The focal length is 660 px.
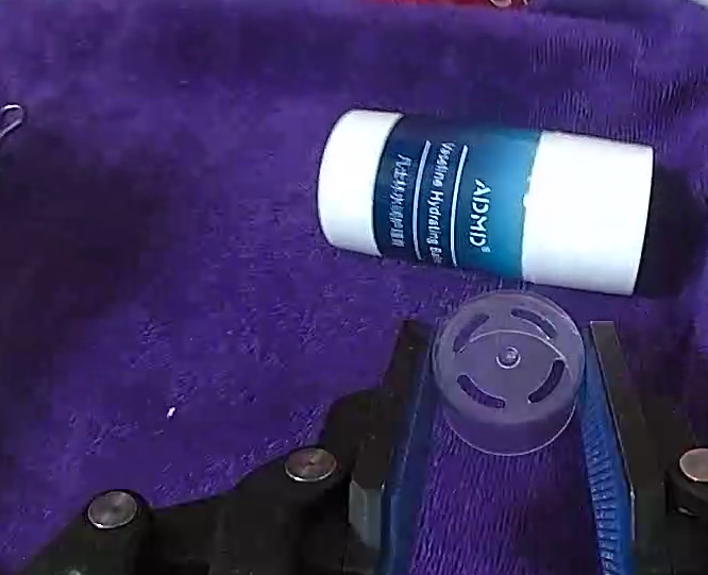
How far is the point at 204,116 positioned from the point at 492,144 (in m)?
0.112

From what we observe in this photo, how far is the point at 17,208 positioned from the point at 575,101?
0.195m

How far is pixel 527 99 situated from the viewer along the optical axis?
164mm

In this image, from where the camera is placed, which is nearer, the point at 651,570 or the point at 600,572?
the point at 651,570

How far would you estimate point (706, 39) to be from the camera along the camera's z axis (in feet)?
0.435

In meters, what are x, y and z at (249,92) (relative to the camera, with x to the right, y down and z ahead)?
(-0.036, -0.061, 0.205)

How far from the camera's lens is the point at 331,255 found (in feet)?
0.577

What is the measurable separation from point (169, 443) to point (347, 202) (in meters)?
0.078

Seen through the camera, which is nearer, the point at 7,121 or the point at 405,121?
the point at 405,121

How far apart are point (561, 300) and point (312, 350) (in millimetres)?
63

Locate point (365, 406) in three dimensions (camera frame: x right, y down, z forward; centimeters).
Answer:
(0.1, 1.8, 9.6)

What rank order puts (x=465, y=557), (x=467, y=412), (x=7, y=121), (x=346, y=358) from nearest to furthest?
1. (x=467, y=412)
2. (x=465, y=557)
3. (x=346, y=358)
4. (x=7, y=121)

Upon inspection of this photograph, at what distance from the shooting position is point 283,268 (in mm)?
178

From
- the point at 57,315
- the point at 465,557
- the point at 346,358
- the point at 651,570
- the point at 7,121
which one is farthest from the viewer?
the point at 7,121

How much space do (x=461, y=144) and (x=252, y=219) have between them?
73 millimetres

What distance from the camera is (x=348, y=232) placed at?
6.08 inches

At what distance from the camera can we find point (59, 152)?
0.226 m

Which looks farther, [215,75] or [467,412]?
[215,75]

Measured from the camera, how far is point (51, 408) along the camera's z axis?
6.95 inches

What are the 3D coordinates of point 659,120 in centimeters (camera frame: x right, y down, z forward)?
(7.6, -4.1, 14.6)

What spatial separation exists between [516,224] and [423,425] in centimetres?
5.6

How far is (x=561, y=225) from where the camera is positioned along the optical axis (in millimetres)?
131

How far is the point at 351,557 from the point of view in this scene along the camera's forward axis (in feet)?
0.236
